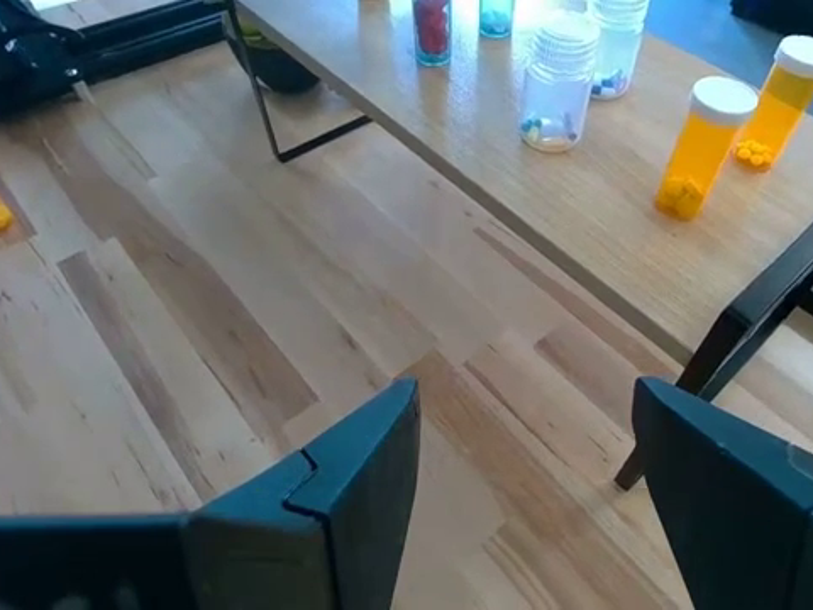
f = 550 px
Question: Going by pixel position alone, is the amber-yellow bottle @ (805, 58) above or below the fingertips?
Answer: Above

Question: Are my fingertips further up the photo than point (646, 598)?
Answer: Yes

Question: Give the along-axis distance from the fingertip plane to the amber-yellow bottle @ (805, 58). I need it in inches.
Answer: Around 6.9 inches

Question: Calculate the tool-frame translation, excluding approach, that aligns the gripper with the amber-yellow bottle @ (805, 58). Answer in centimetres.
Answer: 13.4 centimetres right; 7.4 centimetres up

